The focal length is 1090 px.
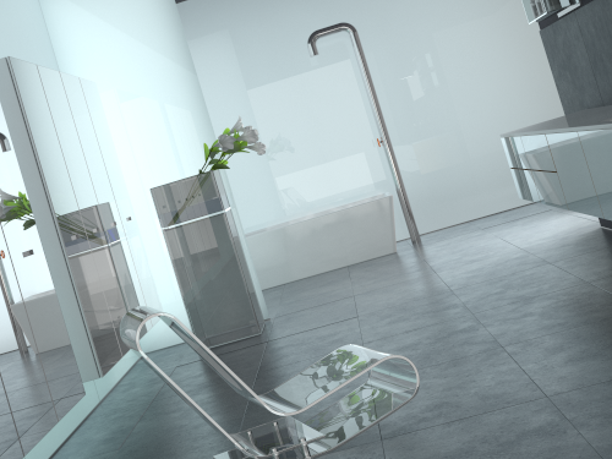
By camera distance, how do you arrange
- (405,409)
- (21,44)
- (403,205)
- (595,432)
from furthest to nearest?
(403,205) → (21,44) → (405,409) → (595,432)

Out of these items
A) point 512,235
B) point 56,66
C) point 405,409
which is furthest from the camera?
point 512,235

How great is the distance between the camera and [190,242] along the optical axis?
373 inches

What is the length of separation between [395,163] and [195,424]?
7.10 meters

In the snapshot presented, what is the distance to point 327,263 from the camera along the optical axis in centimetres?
1293

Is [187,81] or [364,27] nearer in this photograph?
[187,81]

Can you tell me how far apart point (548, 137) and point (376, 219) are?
560 centimetres

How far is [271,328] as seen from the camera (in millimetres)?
9706

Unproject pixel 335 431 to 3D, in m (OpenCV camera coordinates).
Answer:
(0.14, 0.98, 5.43)

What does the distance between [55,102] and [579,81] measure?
169 inches

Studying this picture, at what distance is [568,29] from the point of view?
901 centimetres

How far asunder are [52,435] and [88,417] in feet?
2.85

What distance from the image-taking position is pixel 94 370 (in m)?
7.11

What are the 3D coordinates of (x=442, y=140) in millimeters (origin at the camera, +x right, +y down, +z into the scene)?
(1713, -1139, 13982)

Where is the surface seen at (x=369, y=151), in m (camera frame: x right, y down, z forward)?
(0.80, -1.01, 14.00)

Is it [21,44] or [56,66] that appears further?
[56,66]

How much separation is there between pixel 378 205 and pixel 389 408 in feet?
25.0

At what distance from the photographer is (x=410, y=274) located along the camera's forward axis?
10.6m

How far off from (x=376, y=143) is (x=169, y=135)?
438cm

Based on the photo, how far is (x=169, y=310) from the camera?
1032cm

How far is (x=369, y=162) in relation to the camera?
1401cm

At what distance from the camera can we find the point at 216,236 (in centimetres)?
947

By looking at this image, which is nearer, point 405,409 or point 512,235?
point 405,409
